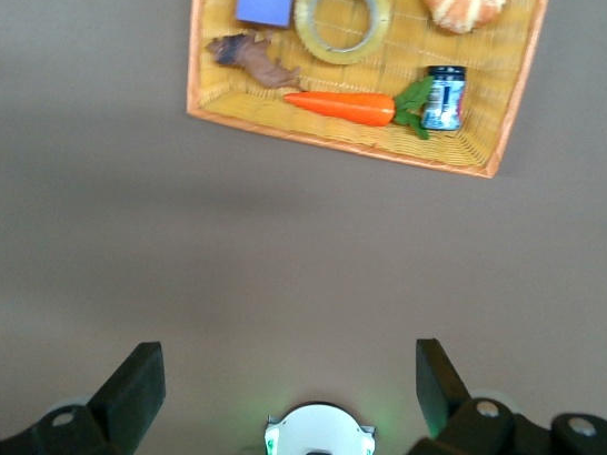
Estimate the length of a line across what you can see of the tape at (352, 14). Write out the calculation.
Actual span ≈ 11.1 cm
Endpoints: (295, 14), (389, 14)
Apparent span = 389 − 295 = 94 px
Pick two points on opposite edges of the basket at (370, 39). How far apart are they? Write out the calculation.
Actual span ≈ 39.3 cm
Endpoints: (191, 26), (534, 51)
Apparent span = √((534 − 191)² + (51 − 26)²) = 344 px
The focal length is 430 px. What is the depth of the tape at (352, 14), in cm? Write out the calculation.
Depth = focal length × actual span / apparent span = 430 × 11.1 / 94 = 50.8 cm
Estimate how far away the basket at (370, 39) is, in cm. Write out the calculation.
Depth = focal length × actual span / apparent span = 430 × 39.3 / 344 = 49.1 cm
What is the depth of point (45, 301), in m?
0.682
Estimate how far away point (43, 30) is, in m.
0.566
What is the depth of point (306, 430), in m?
0.687
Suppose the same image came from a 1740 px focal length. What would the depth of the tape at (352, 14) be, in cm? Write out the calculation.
Depth = focal length × actual span / apparent span = 1740 × 11.1 / 94 = 205.5 cm
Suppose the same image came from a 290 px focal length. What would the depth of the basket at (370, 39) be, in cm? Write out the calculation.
Depth = focal length × actual span / apparent span = 290 × 39.3 / 344 = 33.1 cm
